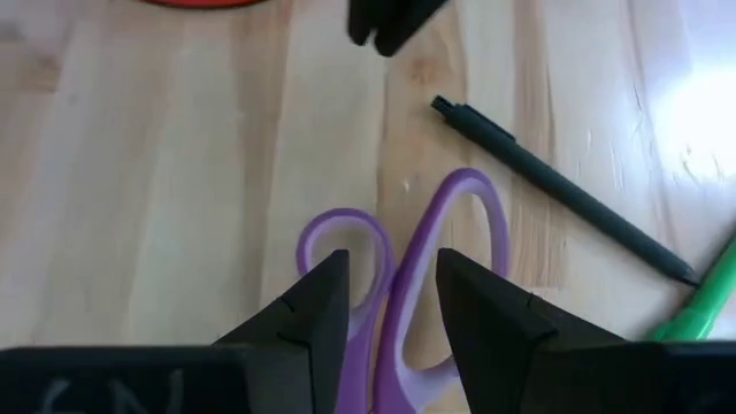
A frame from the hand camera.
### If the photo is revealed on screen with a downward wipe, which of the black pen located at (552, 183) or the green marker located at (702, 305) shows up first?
the black pen

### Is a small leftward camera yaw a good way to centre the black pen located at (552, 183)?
no

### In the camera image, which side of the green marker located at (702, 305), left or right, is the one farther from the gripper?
right

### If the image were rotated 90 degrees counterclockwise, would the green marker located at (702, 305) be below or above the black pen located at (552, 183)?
above

